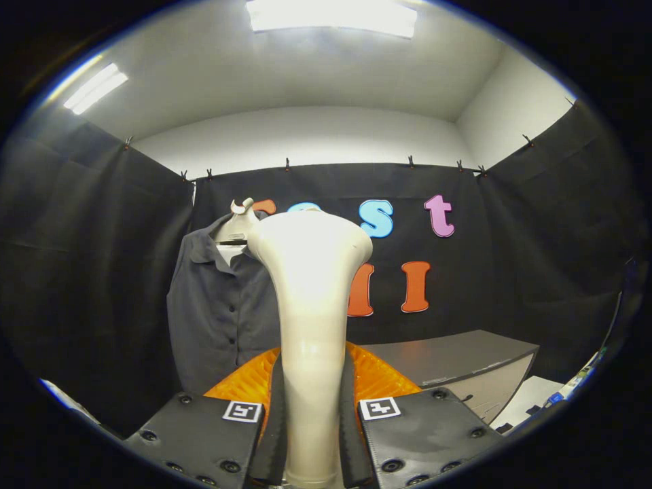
The dark grey buttoned shirt at pixel 220,313 sits 50.3cm from the camera.
The camera is separated from the cream garment steamer at pixel 311,319 by 11.3cm.
Seen from the camera, the spot at 274,257 lies at a depth of 13.6cm.
Seen from the camera, of the spot at 174,142 and the spot at 392,337 the further one is the spot at 174,142.
The camera sees the spot at 378,293 at a depth of 119.8cm.
The photo places the spot at 227,294 at a depth of 52.0cm.
In this image, the depth of the spot at 460,209 is roughly 128.1cm.
The camera is separated from the spot at 161,339 by 83.9cm.
